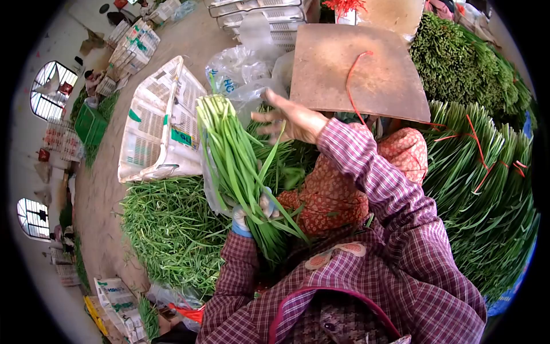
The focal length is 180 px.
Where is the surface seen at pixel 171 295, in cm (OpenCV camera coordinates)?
(-54.7, 66.4, 60.7)

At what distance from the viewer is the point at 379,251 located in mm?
254

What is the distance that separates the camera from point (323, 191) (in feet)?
1.293

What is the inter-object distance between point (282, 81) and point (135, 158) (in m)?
0.963

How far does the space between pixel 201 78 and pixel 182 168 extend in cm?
78.2

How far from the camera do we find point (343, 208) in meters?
0.369

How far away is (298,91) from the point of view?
17.78 inches

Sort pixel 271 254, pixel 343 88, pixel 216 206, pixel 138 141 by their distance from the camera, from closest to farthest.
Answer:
pixel 271 254 → pixel 343 88 → pixel 216 206 → pixel 138 141

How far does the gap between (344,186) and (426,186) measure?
341mm

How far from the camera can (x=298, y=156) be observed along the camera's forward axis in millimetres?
689

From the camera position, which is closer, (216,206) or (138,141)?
(216,206)

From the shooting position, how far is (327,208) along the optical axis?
14.98 inches

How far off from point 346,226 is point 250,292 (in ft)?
0.920

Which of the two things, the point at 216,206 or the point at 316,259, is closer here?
the point at 316,259

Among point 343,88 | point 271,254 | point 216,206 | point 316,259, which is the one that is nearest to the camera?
point 316,259

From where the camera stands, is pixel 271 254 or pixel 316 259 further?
pixel 271 254

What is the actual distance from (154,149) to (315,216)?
3.584 feet

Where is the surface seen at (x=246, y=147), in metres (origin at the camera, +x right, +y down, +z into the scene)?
(-0.055, -0.037, 0.317)

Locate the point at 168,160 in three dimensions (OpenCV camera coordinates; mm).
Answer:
(-453, -34, 639)

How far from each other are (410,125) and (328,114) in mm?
377

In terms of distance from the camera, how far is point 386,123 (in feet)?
2.231

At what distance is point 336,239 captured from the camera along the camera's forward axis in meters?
0.370

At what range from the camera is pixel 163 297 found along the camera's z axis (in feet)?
1.915
